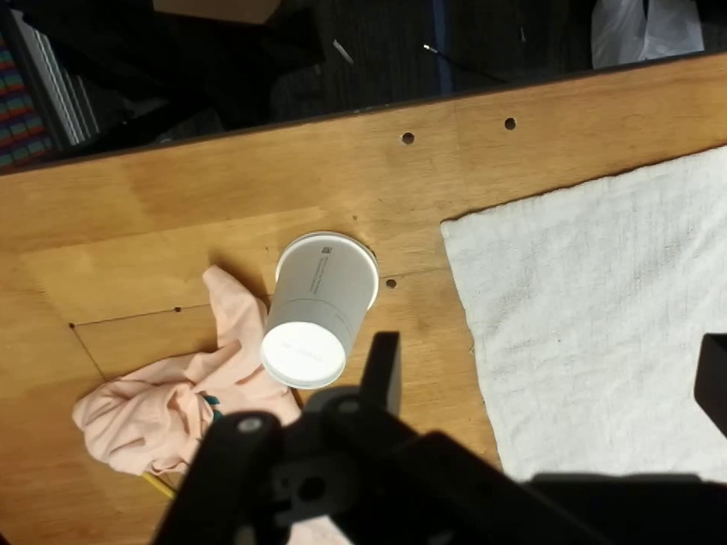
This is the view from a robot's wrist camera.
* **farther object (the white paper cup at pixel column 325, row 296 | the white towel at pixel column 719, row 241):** white towel
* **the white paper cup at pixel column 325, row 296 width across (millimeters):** 69
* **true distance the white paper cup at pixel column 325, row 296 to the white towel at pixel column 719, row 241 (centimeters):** 33.7
